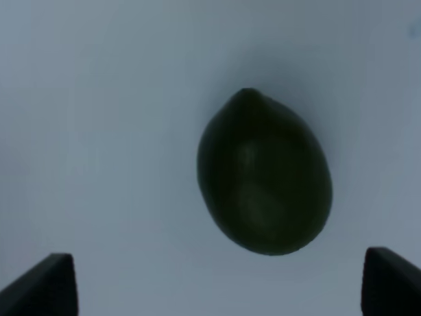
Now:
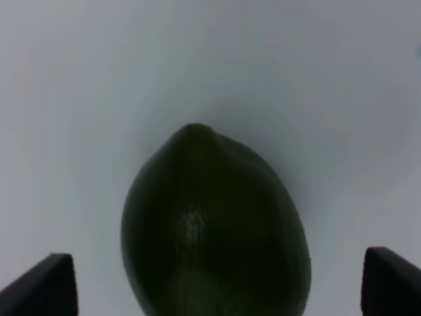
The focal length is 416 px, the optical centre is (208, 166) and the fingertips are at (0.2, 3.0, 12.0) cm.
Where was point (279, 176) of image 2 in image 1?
[309, 126]
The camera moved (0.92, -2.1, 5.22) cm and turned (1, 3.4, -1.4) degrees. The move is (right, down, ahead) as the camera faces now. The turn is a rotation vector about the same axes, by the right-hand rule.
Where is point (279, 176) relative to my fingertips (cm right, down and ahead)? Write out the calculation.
Match in image 1: (309, 126)
Lens distortion: small
Without the rotation = (309, 126) rotated by (-1, -3.4, 1.4) degrees = (284, 136)
Shift in y = 136 - 176 = -40 px
Pixels from centre = 136 - 166 = -30 px
Depth = (focal length * move down - pixels from centre * move ahead) / shift = (416 * (-2.1) - (-30) * 5.22) / (-40) = (-873.6 - (-156.6)) / (-40) = -717 / (-40) = 17.9 cm
Right of the camera = (x - centre x) * depth / focal length = (279 - 208) * 17.9 / 416 = 3.1 cm
Down from the camera = (y - centre y) * depth / focal length = (176 - 166) * 17.9 / 416 = 0.4 cm
From the fingertips = (right, down, depth) - fingertips = (3.1, 0.4, 17.9) - (0.2, 3.0, 12.0) = (2.9, -2.6, 5.9) cm
If I closed now, would that point be between the fingertips? no
